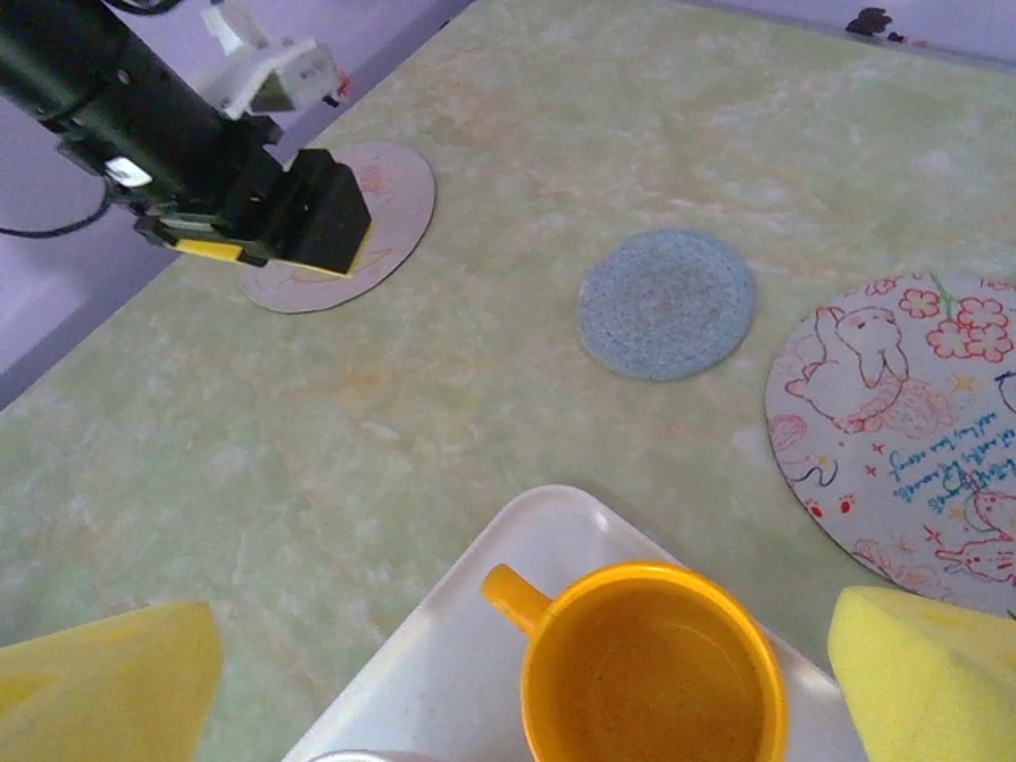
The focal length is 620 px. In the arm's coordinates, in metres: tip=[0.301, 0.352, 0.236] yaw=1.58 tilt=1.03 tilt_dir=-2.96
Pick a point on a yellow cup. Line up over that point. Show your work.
Yellow cup: at (653, 685)
Where the gripper would land: (659, 723)
Offset right in the picture ≈ 0.000 m
Offset up in the picture ≈ 0.015 m
Picture right, in the arm's axes = (cos(yaw), sin(yaw)) = (cos(1.58), sin(1.58)) = (-0.009, 1.000)
Picture up, in the arm's axes = (-sin(yaw), cos(yaw)) = (-1.000, -0.009)
Move = offset right · picture right + offset up · picture up = 0.000 · (-0.009, 1.000) + 0.015 · (-1.000, -0.009) = (-0.015, 0.000) m
Goal = tip + move = (0.301, 0.352) + (-0.015, 0.000) = (0.286, 0.352) m
Distance to move = √((-0.015)² + 0.000²) = 0.015 m
Lined up before the move (within 0.02 m)? 0.015 < 0.02, so yes
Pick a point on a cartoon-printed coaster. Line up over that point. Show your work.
Cartoon-printed coaster: at (907, 445)
Where the gripper would land: (659, 723)
Offset right in the picture ≈ 0.135 m
Offset up in the picture ≈ 0.114 m
Picture right, in the arm's axes = (cos(yaw), sin(yaw)) = (cos(1.58), sin(1.58)) = (-0.009, 1.000)
Picture up, in the arm's axes = (-sin(yaw), cos(yaw)) = (-1.000, -0.009)
Move = offset right · picture right + offset up · picture up = 0.135 · (-0.009, 1.000) + 0.114 · (-1.000, -0.009) = (-0.115, 0.134) m
Goal = tip + move = (0.301, 0.352) + (-0.115, 0.134) = (0.186, 0.486) m
Distance to move = √((-0.115)² + 0.134²) = 0.177 m
Lined up before the move (within 0.02 m)? 0.177 ≥ 0.02, so no
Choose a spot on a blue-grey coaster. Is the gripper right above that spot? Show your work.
Blue-grey coaster: at (667, 302)
Where the gripper would land: (659, 723)
Offset right in the picture ≈ 0.036 m
Offset up in the picture ≈ 0.223 m
Picture right, in the arm's axes = (cos(yaw), sin(yaw)) = (cos(1.58), sin(1.58)) = (-0.009, 1.000)
Picture up, in the arm's axes = (-sin(yaw), cos(yaw)) = (-1.000, -0.009)
Move = offset right · picture right + offset up · picture up = 0.036 · (-0.009, 1.000) + 0.223 · (-1.000, -0.009) = (-0.223, 0.034) m
Goal = tip + move = (0.301, 0.352) + (-0.223, 0.034) = (0.078, 0.386) m
Distance to move = √((-0.223)² + 0.034²) = 0.226 m
Lined up (within 0.02 m)? 0.226 ≥ 0.02, so no
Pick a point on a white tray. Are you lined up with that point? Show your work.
White tray: at (421, 667)
Where the gripper would land: (659, 723)
Offset right in the picture ≈ -0.113 m
Offset up in the picture ≈ 0.028 m
Picture right, in the arm's axes = (cos(yaw), sin(yaw)) = (cos(1.58), sin(1.58)) = (-0.009, 1.000)
Picture up, in the arm's axes = (-sin(yaw), cos(yaw)) = (-1.000, -0.009)
Move = offset right · picture right + offset up · picture up = -0.113 · (-0.009, 1.000) + 0.028 · (-1.000, -0.009) = (-0.027, -0.113) m
Goal = tip + move = (0.301, 0.352) + (-0.027, -0.113) = (0.274, 0.239) m
Distance to move = √((-0.027)² + (-0.113)²) = 0.116 m
Lined up (within 0.02 m)? 0.116 ≥ 0.02, so no
